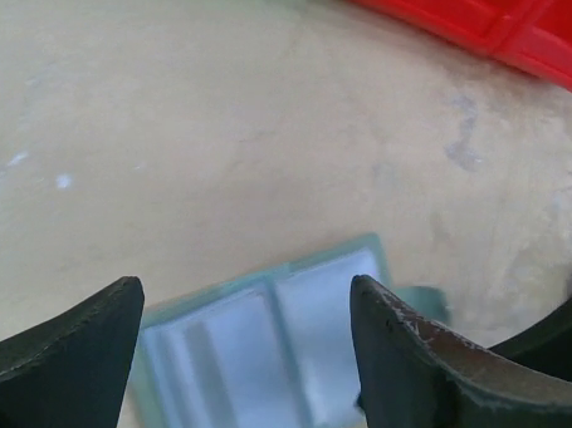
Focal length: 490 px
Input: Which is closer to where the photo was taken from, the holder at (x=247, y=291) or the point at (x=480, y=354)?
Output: the point at (x=480, y=354)
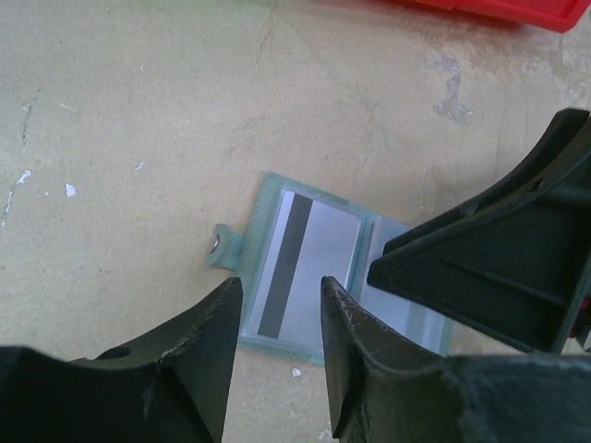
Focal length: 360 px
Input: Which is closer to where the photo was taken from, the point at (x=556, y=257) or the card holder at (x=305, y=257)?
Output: the point at (x=556, y=257)
